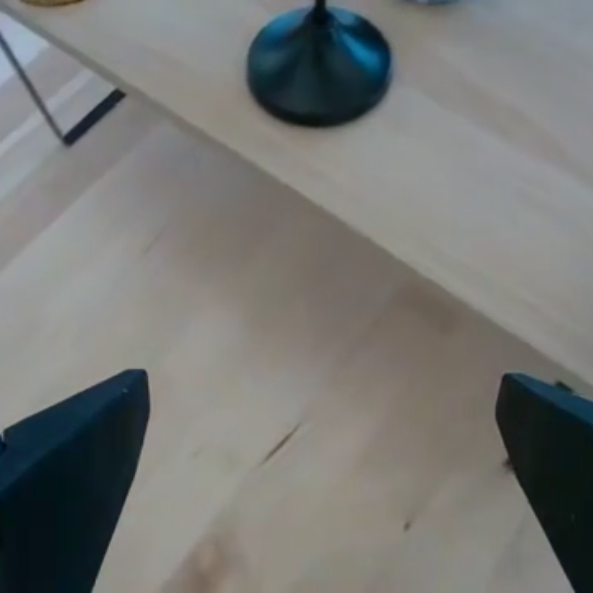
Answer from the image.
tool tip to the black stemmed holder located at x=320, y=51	17.8 cm
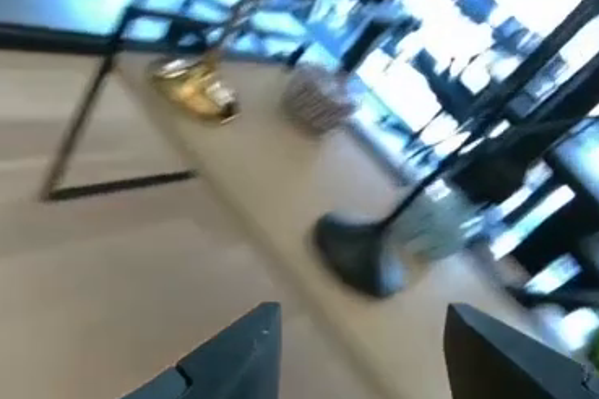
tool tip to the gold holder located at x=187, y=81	29.0 cm
